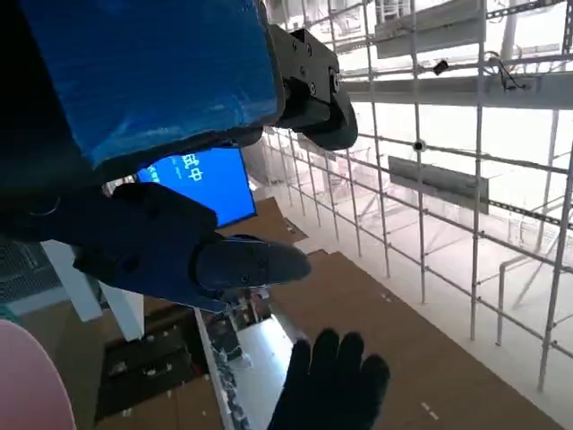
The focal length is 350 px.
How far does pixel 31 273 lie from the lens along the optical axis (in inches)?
43.42

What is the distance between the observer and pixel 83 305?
1.006 meters

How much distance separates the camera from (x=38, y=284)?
3.635 feet

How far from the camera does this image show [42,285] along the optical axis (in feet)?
3.644

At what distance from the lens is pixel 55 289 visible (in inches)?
44.23

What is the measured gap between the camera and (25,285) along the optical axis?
3.607 ft

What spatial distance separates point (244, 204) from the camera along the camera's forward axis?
51.85 inches

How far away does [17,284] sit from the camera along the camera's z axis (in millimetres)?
1093

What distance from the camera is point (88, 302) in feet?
3.311
